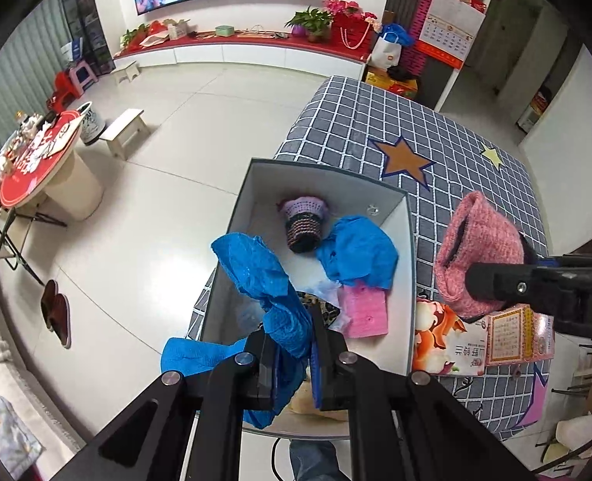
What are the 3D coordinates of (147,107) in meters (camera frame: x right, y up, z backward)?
(-1.089, 1.007, -1.316)

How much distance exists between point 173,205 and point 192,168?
0.223 metres

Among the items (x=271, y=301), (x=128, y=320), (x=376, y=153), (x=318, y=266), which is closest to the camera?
(x=271, y=301)

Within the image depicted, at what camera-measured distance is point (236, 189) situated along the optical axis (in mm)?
1024

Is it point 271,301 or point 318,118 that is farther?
point 318,118

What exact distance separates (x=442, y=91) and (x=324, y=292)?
6.501ft

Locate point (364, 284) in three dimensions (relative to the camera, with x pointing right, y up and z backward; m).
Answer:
(0.079, -0.051, -0.265)

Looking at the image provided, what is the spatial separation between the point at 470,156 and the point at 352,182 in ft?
1.514

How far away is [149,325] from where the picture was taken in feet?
2.414

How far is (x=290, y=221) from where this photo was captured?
0.301 meters

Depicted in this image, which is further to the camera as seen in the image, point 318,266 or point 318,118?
point 318,118

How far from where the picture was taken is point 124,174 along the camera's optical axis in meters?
1.028

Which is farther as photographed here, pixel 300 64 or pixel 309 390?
pixel 300 64

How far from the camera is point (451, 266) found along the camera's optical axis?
4.26 inches

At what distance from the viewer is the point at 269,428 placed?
0.542 ft

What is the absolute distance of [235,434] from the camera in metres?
0.045

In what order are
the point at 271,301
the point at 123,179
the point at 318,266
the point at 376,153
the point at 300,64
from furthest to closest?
the point at 300,64 > the point at 123,179 > the point at 376,153 > the point at 318,266 > the point at 271,301

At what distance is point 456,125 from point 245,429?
0.822 m

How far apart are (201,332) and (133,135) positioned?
61.17 inches

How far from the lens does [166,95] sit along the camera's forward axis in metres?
1.380

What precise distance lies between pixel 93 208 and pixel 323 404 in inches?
54.78

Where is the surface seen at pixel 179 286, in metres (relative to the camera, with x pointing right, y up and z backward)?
(-0.444, -0.171, -0.820)

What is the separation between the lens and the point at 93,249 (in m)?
0.831
